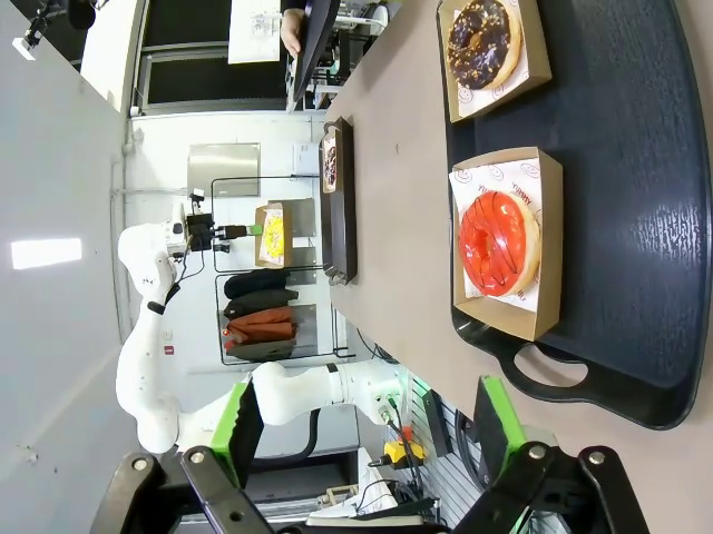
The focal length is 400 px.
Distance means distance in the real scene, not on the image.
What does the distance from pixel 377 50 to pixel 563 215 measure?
0.562 m

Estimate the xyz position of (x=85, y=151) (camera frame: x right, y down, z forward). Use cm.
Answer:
(-202.6, -92.7, 243.5)

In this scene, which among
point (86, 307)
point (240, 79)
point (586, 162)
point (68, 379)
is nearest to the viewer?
point (586, 162)

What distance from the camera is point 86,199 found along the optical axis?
2.530m

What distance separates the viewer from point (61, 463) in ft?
6.185

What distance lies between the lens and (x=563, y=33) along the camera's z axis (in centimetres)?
25.2

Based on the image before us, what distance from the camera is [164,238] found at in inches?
33.49

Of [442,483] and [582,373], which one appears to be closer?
[582,373]

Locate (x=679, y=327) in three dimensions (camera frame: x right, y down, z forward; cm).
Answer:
(19.6, 3.1, 19.0)

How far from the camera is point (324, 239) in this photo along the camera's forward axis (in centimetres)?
117.5

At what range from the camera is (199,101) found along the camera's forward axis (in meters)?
3.417

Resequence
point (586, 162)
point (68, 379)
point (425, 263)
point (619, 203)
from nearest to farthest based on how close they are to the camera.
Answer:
point (619, 203) < point (586, 162) < point (425, 263) < point (68, 379)

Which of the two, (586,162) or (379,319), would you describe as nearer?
(586,162)

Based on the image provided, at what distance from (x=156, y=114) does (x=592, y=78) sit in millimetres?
3976

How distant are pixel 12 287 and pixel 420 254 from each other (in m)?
2.197

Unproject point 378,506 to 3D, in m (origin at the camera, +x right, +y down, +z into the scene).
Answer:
(0.059, 0.665, 1.038)

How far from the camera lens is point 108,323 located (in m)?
2.971

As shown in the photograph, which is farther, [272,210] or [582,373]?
[272,210]

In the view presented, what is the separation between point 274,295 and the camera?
13.219ft

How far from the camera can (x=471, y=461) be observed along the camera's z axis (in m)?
0.709

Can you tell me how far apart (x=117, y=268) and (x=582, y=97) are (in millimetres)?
3700

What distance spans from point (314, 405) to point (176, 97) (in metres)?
3.490

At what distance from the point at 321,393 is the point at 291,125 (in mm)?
3353
